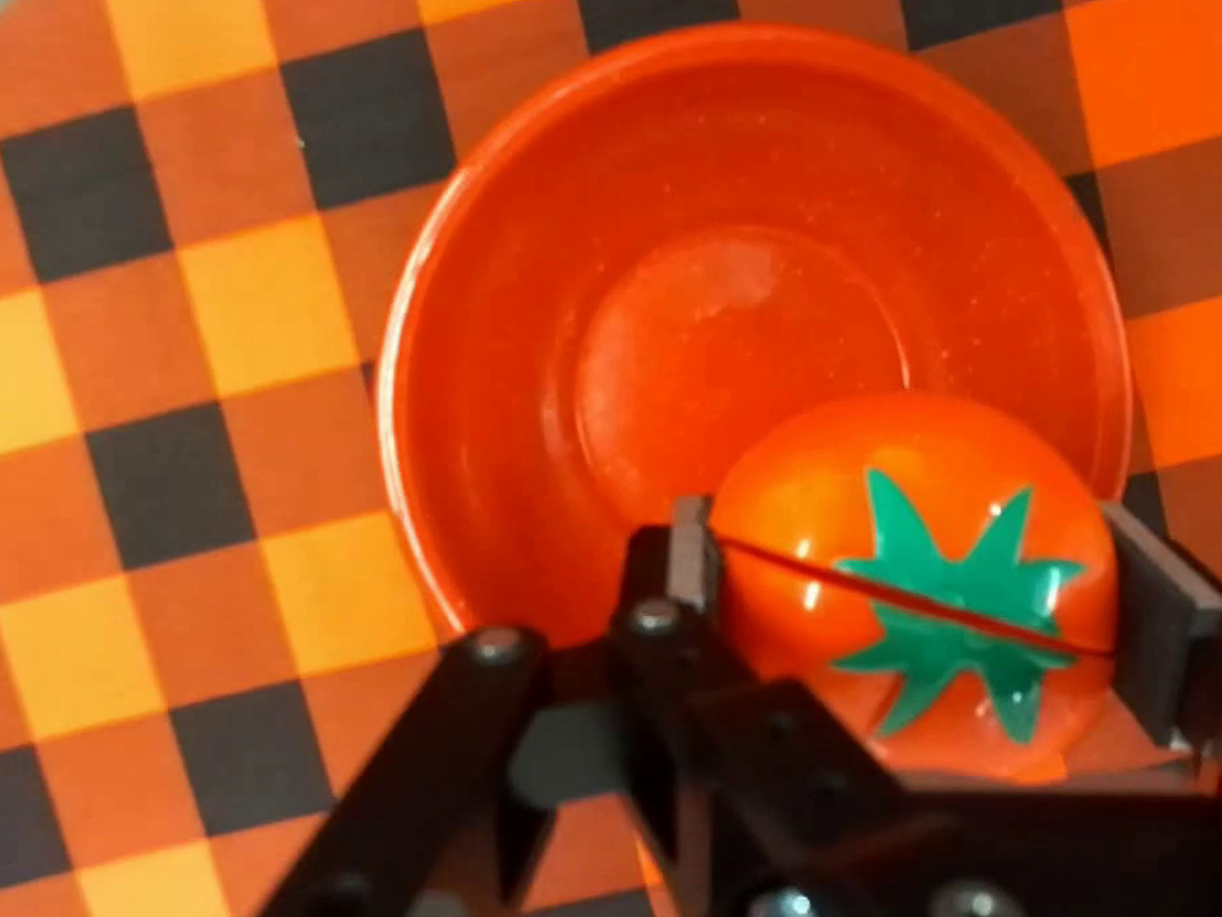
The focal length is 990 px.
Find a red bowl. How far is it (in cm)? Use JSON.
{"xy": [750, 235], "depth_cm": 26.0}
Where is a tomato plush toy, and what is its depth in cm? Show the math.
Location: (905, 521)
Edge pixels: (726, 569), (1117, 598)
Size in pixels = √((1117 - 726)² + (598 - 569)²) = 392 px
Physical size ≈ 5.5 cm
Distance from the camera = focal length · physical size / size in pixels = 990 · 5.5 / 392 = 13.9 cm
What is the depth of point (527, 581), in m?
0.250
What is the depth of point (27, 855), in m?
0.299
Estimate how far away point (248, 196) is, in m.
0.272
